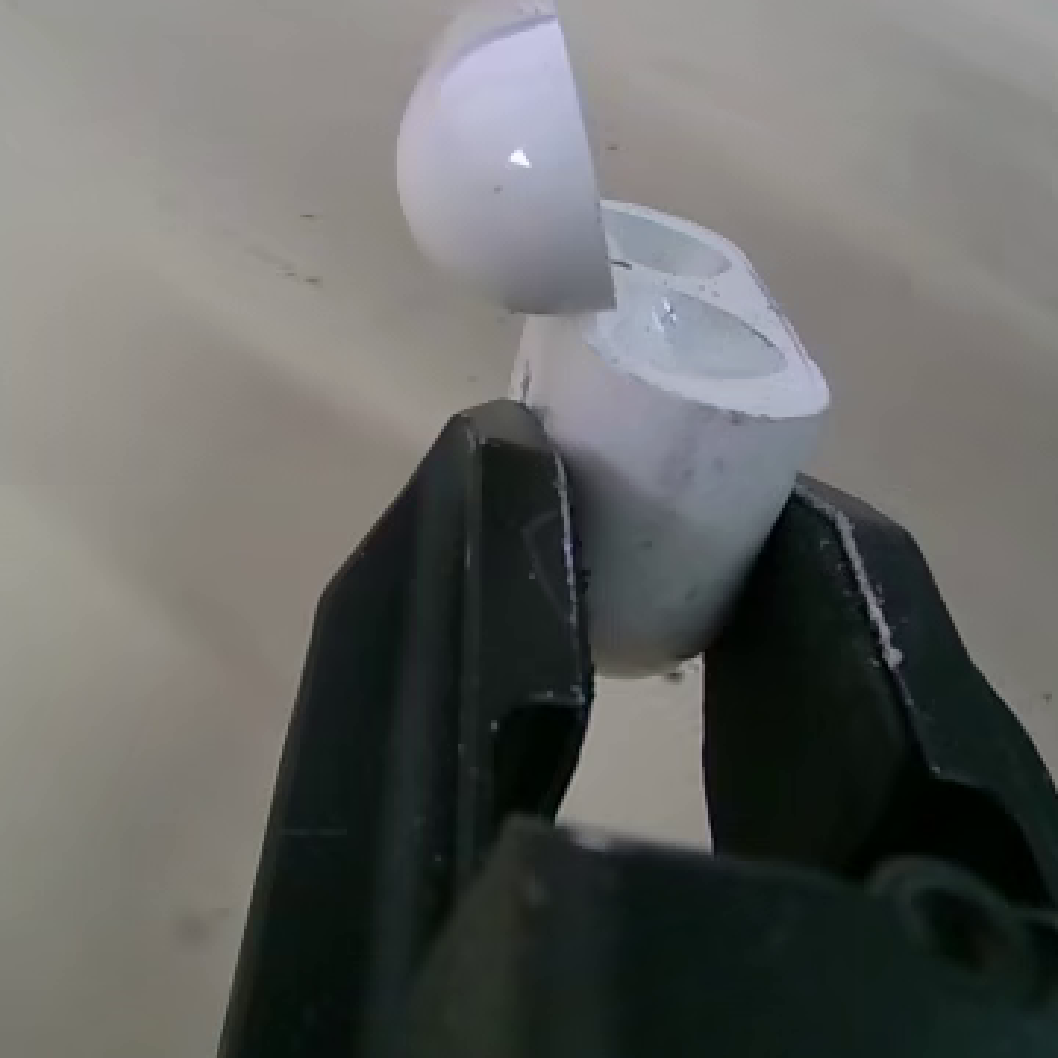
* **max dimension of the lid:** 0.021 m.
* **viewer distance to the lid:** 0.076 m.
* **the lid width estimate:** 0.014 m.
